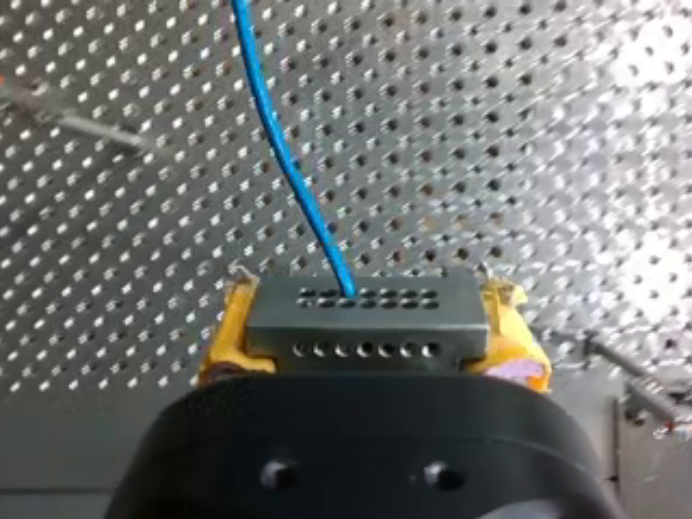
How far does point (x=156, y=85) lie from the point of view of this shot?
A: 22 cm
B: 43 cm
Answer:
B
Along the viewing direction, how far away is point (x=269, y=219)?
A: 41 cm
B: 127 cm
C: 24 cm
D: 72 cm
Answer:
A
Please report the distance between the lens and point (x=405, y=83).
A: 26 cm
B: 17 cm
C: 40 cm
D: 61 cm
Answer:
C
